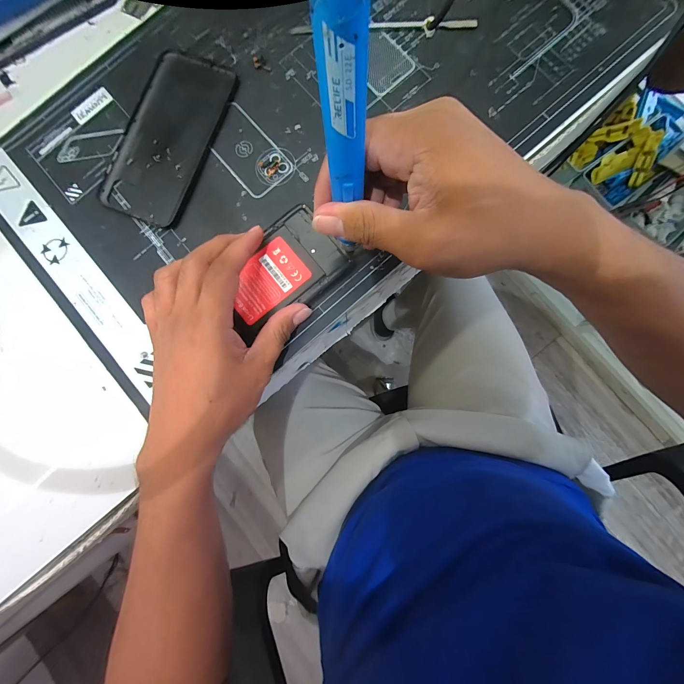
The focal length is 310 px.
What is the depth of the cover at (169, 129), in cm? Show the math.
Opposite edges: (203, 60), (134, 218)
True size ~ 15.7 cm
Apparent size = sqrt((203 - 134)**2 + (218 - 60)**2) = 172 px
Distance = focal length * true size / apparent size = 310 * 15.7 / 172 = 28.3 cm
